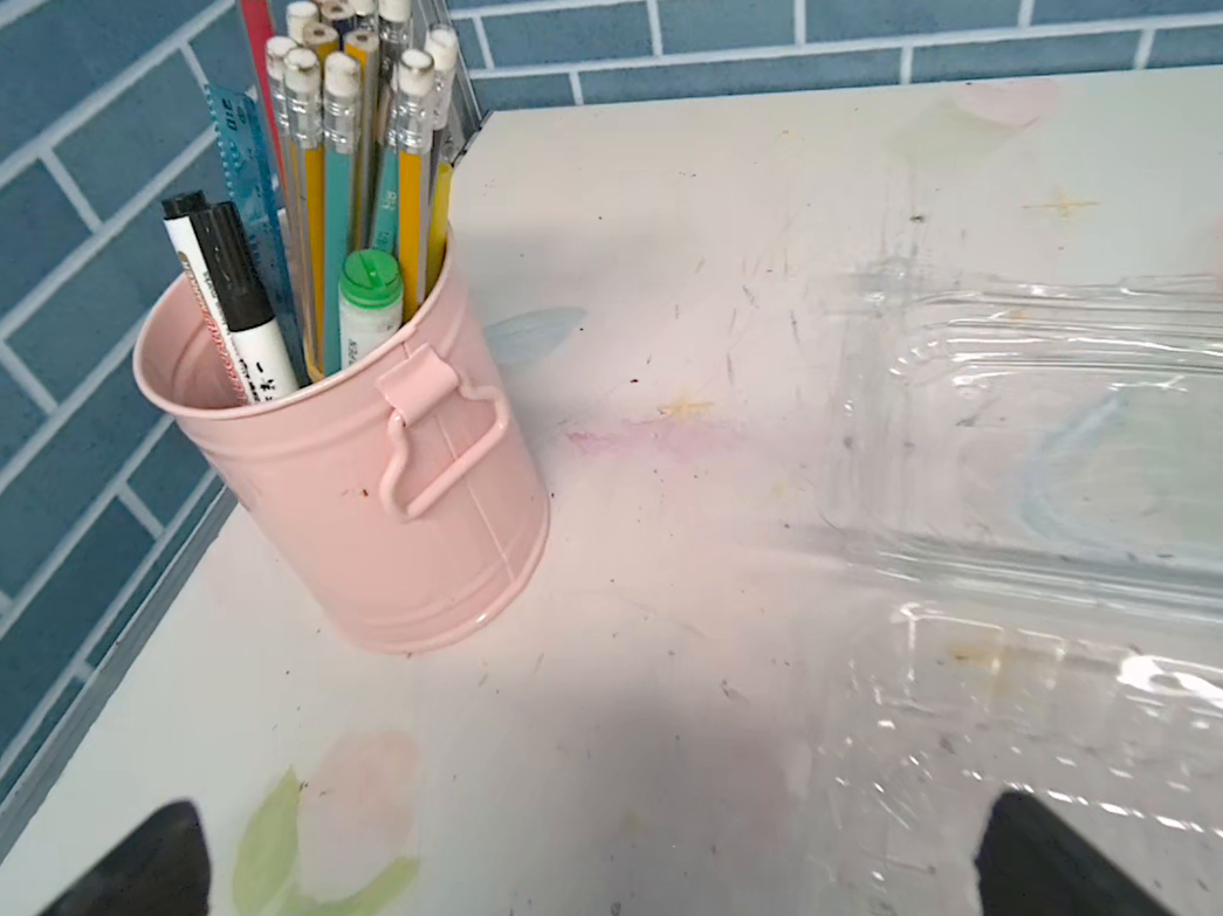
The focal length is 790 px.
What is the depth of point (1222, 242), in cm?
32.2
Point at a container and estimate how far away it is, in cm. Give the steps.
Pixel: (380, 473)
Opposite edges: (252, 517), (480, 329)
Size in the image = √((480 - 252)² + (517 - 329)²) = 296 px
True size ≈ 8.2 cm
Distance = focal length · true size / size in the image = 790 · 8.2 / 296 = 21.9 cm
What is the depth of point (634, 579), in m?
0.27
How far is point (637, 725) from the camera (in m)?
0.24
